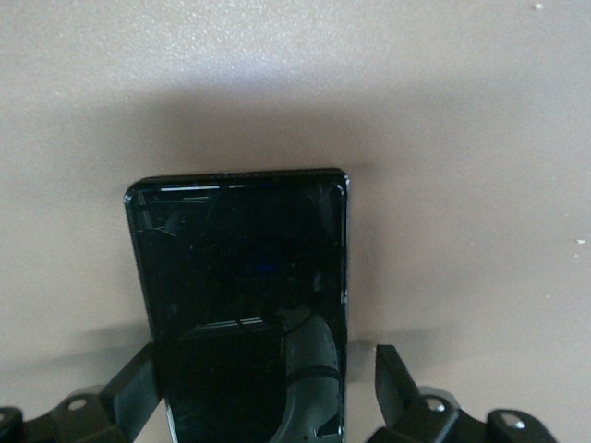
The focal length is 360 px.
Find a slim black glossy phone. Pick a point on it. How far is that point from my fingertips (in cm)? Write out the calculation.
Where the fingertips would meet: at (274, 352), depth ≈ 16.4 cm
Slim black glossy phone: at (241, 253), depth ≈ 11.9 cm
Ahead = object depth - fingertip depth = 11.9 - 16.4 = -4.5 cm
Right of the fingertips ≈ -0.8 cm
Down from the fingertips ≈ -5.0 cm
Distance = √(ahead² + right² + down²) = √((-4.5)² + (-0.8)² + (-5.0)²) = 6.8 cm
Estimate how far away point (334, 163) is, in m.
0.120
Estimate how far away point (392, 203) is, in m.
0.126
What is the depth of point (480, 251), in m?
0.135
